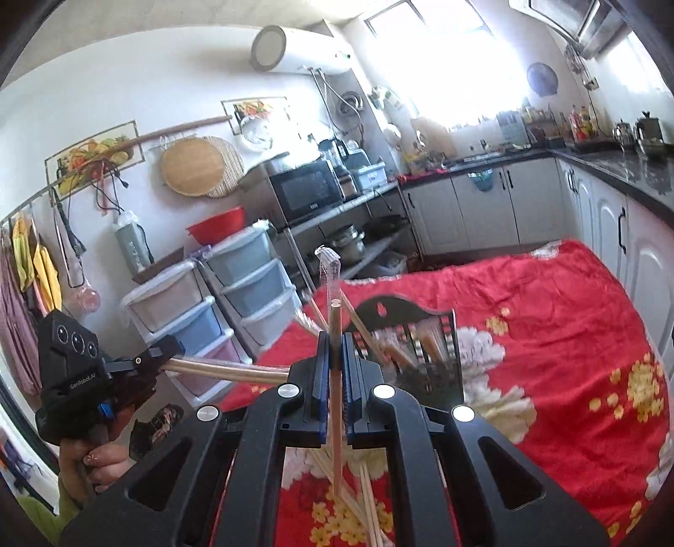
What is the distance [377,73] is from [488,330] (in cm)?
267.9

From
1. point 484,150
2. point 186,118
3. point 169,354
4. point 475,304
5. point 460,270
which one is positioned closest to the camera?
point 169,354

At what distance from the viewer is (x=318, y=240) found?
1761 millimetres

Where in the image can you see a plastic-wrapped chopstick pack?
[228,370]

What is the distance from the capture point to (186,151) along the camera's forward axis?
112.7 centimetres

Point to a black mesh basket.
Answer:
(426, 341)

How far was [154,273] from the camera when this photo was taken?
828 millimetres

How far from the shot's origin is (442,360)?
0.235 m

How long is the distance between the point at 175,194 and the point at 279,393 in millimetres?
1405

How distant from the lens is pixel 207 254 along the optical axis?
36.80 inches

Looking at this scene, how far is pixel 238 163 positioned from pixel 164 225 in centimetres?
58.4

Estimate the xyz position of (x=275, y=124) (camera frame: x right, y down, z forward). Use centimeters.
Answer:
(-42.3, -108.5, 158.1)

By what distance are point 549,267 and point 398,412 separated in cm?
56.4

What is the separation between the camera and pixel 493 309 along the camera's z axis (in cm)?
41.1

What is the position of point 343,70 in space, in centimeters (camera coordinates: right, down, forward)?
(8.0, -186.7, 178.1)

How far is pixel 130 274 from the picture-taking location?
95.7 centimetres

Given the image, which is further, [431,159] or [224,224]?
[431,159]

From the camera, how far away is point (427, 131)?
1995mm

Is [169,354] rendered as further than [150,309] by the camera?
No
